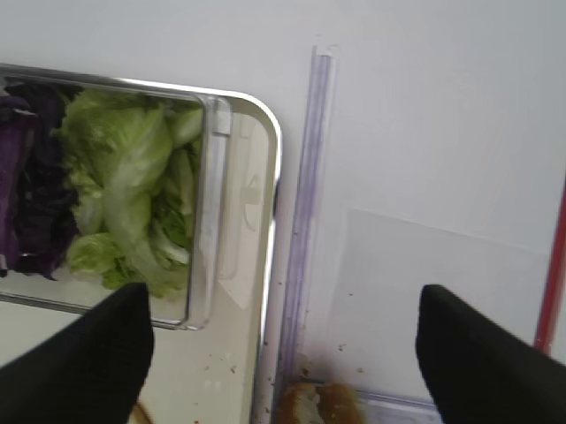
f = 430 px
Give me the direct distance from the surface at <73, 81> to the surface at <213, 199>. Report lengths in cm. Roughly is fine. Approximately 11 cm.
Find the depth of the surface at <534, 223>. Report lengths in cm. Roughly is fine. Approximately 28 cm.
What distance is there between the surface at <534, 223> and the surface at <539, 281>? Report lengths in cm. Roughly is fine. Approximately 4 cm.
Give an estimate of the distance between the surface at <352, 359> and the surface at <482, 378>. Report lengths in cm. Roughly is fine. Approximately 23 cm.
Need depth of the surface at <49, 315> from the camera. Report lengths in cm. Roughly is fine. Approximately 31 cm.
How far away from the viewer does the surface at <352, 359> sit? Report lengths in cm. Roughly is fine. Approximately 30 cm.
